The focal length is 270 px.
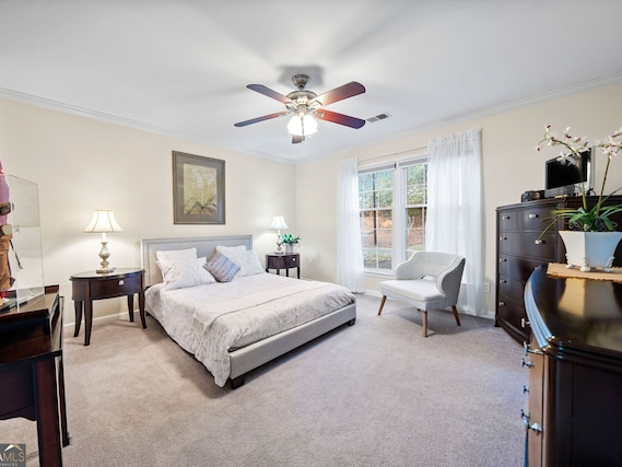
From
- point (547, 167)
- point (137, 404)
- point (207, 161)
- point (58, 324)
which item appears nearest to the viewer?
point (58, 324)

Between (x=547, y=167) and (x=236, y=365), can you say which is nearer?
(x=236, y=365)

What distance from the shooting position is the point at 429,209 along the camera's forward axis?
13.1 feet

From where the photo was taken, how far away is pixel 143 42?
2.03 metres

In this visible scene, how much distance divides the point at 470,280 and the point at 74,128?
5.22 m

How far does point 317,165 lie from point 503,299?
3738 millimetres

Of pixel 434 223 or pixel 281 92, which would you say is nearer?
pixel 281 92

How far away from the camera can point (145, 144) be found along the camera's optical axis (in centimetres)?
372

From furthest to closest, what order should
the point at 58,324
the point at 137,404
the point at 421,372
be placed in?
1. the point at 421,372
2. the point at 137,404
3. the point at 58,324

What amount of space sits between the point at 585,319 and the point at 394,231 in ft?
12.7

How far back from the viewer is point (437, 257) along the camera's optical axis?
3.70 meters

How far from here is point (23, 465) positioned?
99 centimetres

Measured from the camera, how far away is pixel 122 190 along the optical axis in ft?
11.6

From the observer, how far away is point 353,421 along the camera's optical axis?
5.79 feet

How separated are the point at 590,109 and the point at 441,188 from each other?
158 centimetres

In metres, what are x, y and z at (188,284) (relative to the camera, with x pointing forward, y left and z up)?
(3.31, 1.49, -0.62)

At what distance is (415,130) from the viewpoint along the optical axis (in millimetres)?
4080

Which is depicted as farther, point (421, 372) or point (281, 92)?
point (281, 92)

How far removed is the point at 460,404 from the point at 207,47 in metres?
3.22

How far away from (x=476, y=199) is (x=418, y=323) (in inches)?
68.9

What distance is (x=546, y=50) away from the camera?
7.42 ft

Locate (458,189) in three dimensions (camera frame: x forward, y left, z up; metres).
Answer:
(3.71, -1.98, 0.59)

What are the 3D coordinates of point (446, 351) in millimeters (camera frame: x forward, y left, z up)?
(2694, -1319, -1150)
